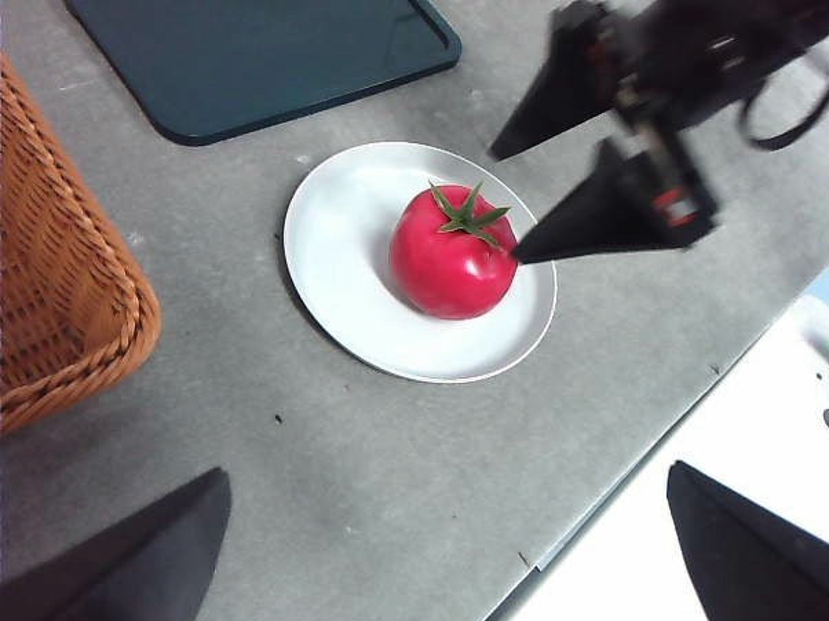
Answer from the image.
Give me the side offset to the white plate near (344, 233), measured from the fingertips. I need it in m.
Left by 0.071 m.
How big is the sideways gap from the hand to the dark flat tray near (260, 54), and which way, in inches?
Left by 5.5 in.
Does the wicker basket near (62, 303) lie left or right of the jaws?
Left.
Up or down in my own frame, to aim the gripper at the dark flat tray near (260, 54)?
Up.
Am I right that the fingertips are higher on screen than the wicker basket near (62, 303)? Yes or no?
No.
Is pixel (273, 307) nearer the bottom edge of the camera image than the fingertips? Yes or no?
No.
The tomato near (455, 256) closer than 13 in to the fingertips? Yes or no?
Yes.
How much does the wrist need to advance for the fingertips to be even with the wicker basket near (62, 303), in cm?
About 19.9 cm.
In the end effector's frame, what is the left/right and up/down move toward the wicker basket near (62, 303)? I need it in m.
Left by 0.198 m, down by 0.028 m.
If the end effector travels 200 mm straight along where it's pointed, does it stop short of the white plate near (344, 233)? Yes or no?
Yes.
